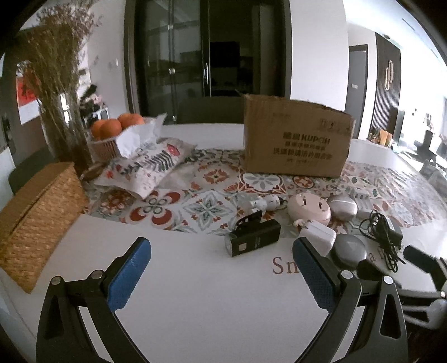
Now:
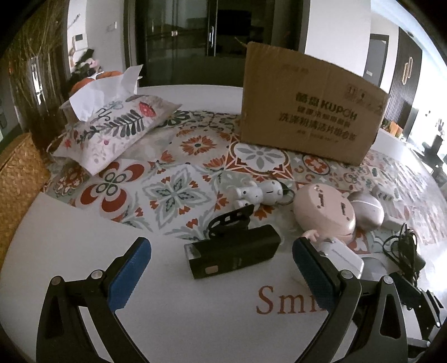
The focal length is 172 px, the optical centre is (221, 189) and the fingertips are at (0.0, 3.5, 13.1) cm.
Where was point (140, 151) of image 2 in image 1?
[172, 182]
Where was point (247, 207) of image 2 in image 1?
[258, 212]
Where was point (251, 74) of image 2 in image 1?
[251, 123]
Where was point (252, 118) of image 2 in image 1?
[254, 154]
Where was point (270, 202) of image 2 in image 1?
[272, 208]
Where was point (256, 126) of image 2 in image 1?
[257, 160]
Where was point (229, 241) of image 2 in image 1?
[250, 229]
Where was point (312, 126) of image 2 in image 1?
[297, 154]
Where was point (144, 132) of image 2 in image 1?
[173, 167]
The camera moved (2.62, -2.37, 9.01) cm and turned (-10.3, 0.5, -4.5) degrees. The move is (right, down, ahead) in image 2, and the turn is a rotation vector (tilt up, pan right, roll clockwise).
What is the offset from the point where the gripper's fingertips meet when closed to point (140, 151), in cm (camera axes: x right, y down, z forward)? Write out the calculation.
Match in image 1: (172, 182)
Lens distortion: too large to triangulate
Depth by eye ≈ 23.4 cm
Right of the camera ≈ -12.3 cm
Down from the camera ≈ -5.8 cm
Offset = (right, down, depth) − fingertips = (-12.3, -5.8, 23.4) − (0.0, 3.5, 13.1) = (-12.3, -9.3, 10.3) cm
Between the fingers? no
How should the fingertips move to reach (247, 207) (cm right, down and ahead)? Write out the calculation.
Match in image 1: (258, 212)
Lens distortion: small
With the camera's turn undone = (258, 212) rotated by (10.3, -0.5, 4.5) degrees = (255, 184)
Shift in y = 184 − 207 = -23 px
Pixels from centre = 184 − 189 = -5 px
Depth = (focal length × move down − pixels from centre × move ahead) ÷ shift = (172 × (-2.37) − (-5) × 9.01) ÷ (-23) = (-407.64 − (-45.05)) ÷ (-23) = -362.59 ÷ (-23) = 15.8 cm
Right of the camera = (x − centre x) × depth ÷ focal length = (247 − 221) × 15.8 ÷ 172 = 2.4 cm
Down from the camera = (y − centre y) × depth ÷ focal length = (207 − 189) × 15.8 ÷ 172 = 1.7 cm
Offset = (right, down, depth) − fingertips = (2.4, 1.7, 15.8) − (0.0, 3.5, 13.1) = (2.4, -1.8, 2.7) cm
Between the fingers? no
